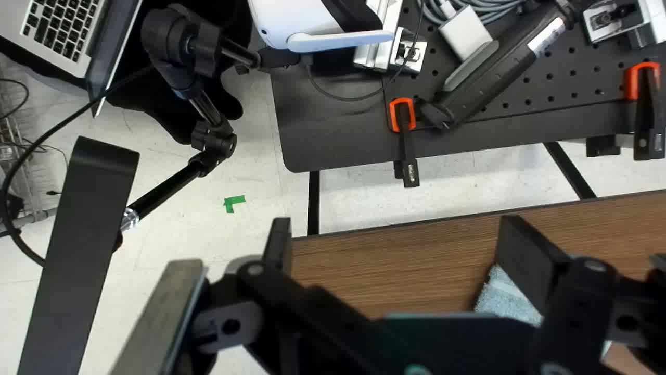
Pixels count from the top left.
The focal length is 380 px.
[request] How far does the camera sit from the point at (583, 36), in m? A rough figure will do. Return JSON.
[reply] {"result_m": 0.44}
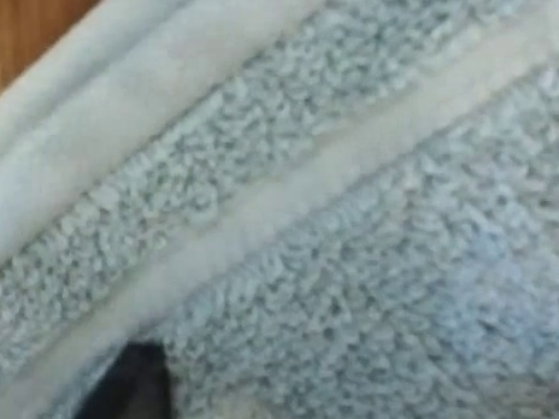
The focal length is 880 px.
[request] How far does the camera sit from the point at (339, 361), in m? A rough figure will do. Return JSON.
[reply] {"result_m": 0.15}
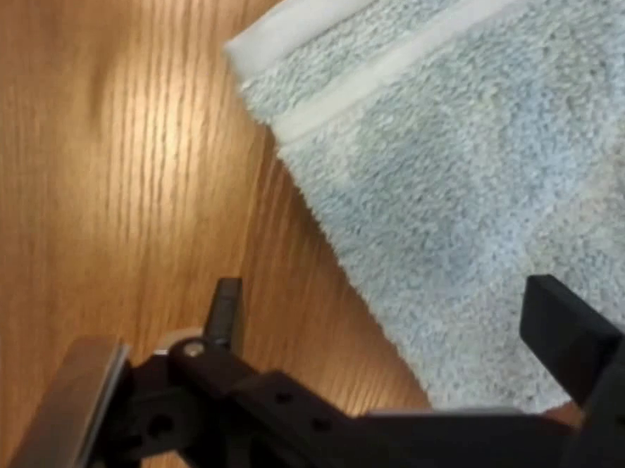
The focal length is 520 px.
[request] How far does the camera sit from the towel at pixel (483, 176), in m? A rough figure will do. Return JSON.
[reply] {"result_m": 0.19}
